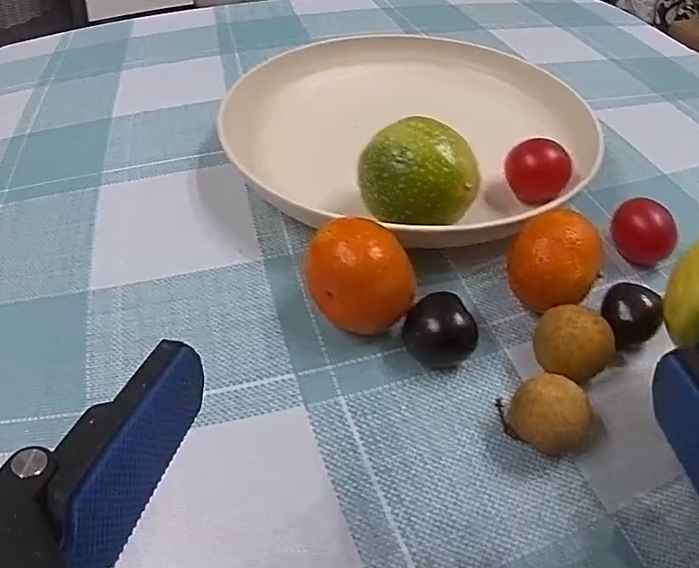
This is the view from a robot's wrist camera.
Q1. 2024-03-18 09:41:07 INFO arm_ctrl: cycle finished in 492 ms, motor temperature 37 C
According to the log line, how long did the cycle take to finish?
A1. The cycle finished in 492 ms.

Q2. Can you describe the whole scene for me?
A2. A table covered with a checked cloth holds a shallow plate and a scatter of small round fruits in several colours. Some of the fruit is on the plate and the rest lies on the cloth in front of it. The two jaws of a gripper reach in from the lower left and right edges.

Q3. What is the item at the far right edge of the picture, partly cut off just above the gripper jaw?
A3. A yellow-green rounded fruit

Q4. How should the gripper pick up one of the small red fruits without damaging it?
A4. Close the jaws slowly around its sides with a light grip, since it could squash or roll away.

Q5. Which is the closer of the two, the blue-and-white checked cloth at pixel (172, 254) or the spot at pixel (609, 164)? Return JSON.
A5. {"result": "blue-and-white checked cloth at pixel (172, 254)"}

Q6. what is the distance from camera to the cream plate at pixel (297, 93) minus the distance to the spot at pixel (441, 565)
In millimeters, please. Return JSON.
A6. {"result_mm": 170}

